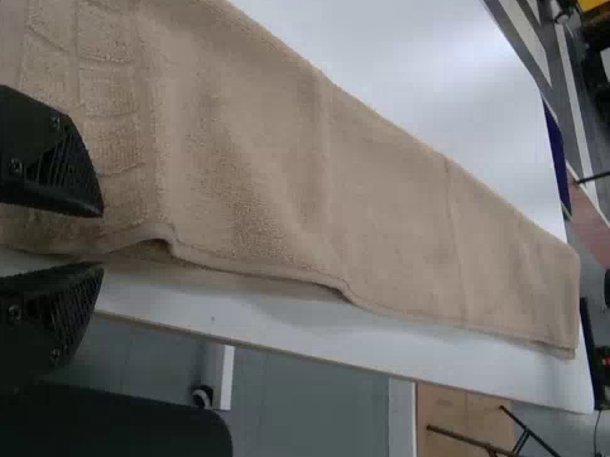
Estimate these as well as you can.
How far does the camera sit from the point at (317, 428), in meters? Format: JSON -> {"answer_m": 1.449}
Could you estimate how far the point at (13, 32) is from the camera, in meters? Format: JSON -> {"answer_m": 0.201}
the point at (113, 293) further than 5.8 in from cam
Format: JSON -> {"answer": true}
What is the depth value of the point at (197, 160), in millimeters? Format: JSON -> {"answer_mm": 263}
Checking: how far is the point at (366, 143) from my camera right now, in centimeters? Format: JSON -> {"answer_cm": 39.2}
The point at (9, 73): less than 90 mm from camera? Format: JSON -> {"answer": false}
